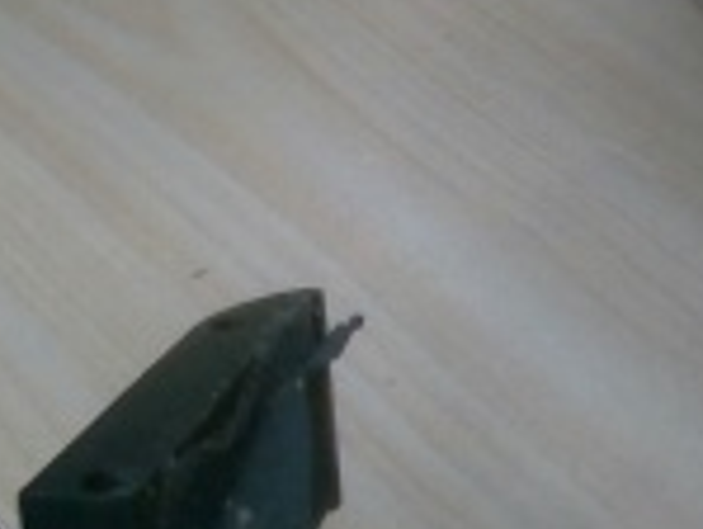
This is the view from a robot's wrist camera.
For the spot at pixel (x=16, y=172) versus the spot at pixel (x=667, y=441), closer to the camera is the spot at pixel (x=667, y=441).
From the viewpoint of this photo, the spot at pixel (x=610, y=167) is fifteen centimetres away.
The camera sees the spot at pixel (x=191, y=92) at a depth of seventeen centimetres.
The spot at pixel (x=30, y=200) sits sixteen centimetres from the camera.
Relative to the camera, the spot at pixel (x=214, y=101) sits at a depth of seventeen centimetres.
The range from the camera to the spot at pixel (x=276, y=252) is fifteen centimetres.
